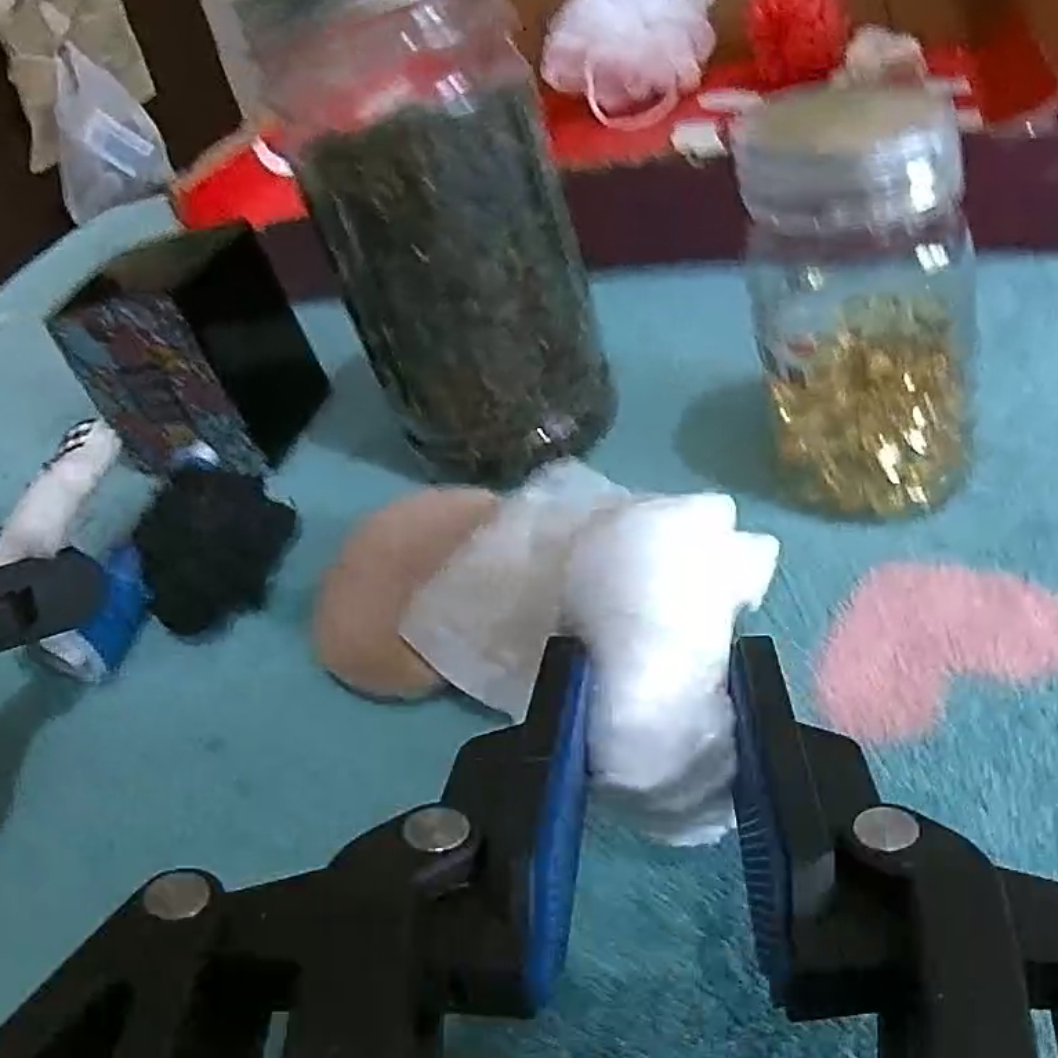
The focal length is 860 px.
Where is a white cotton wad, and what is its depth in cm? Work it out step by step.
Location: (662, 572)
Opposite edges: (629, 822), (683, 496)
Apparent size = √((683 − 629)² + (822 − 496)²) = 330 px
Physical size ≈ 4.7 cm
Distance = focal length × physical size / apparent size = 860 × 4.7 / 330 = 12.2 cm
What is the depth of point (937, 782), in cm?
12.0
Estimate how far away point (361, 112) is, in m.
0.149
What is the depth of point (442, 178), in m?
0.160
